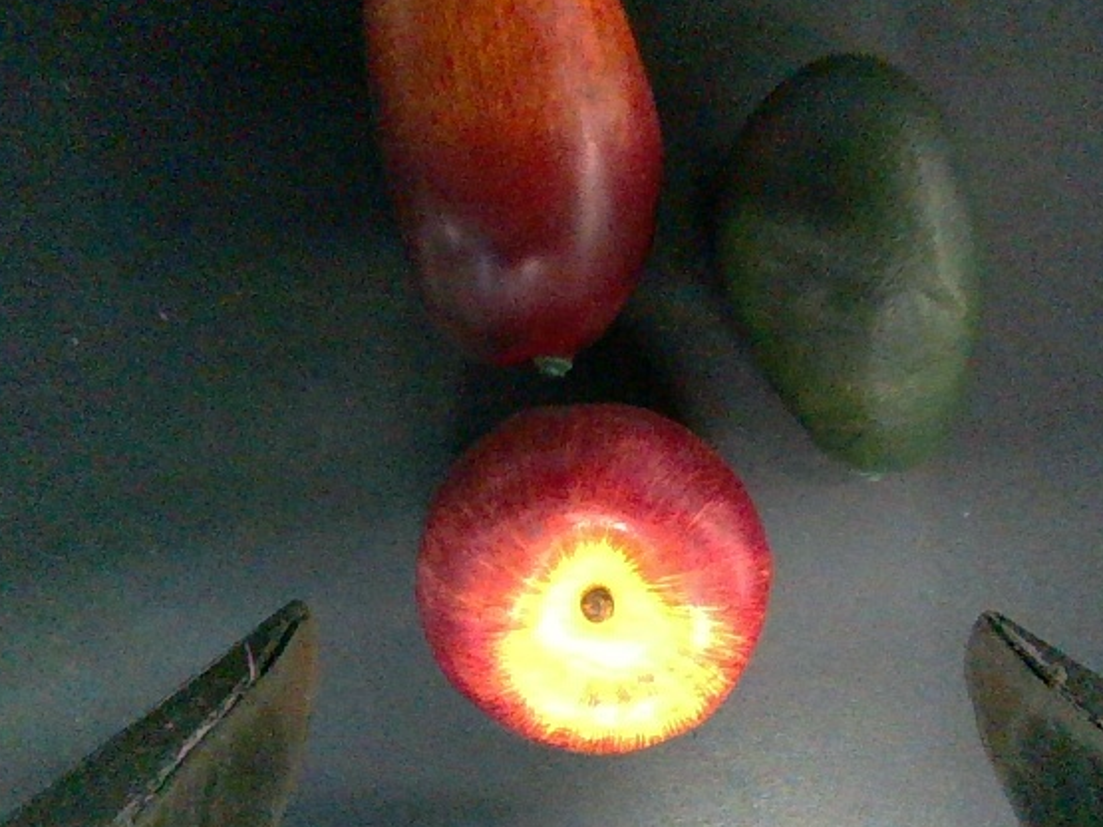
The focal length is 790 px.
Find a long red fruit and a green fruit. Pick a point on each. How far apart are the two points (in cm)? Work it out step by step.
Long red fruit: pixel (515, 152), depth ≈ 15.8 cm
Green fruit: pixel (853, 251), depth ≈ 16.3 cm
Offset in the image plane ≈ 7.2 cm
Depth offset = 16.3 - 15.8 = 0.5 cm
Distance = √(offset in the image plane² + depth offset²) = √(7.2² + 0.5²) = 7.2 cm
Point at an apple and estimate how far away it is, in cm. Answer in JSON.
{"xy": [595, 599], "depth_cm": 15.1}
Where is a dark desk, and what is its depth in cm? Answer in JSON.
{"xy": [118, 370], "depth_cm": 21.2}
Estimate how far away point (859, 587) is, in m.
0.219
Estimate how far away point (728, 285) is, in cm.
18.8
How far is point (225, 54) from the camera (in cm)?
20.2
